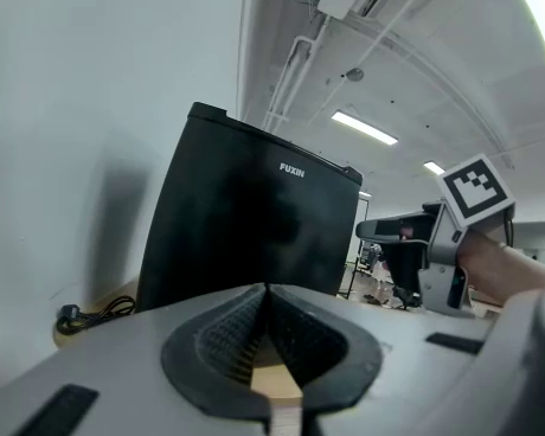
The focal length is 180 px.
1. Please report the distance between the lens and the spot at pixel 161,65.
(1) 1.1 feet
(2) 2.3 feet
1
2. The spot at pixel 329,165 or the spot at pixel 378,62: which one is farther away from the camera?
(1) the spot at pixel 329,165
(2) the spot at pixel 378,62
2
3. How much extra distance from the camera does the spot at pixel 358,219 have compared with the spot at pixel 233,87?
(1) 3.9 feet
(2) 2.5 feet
1
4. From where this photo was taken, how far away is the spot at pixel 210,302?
0.3 feet.
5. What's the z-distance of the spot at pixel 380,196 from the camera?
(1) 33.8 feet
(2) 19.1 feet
2
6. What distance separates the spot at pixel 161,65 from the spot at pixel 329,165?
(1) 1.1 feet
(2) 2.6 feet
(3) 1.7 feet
3
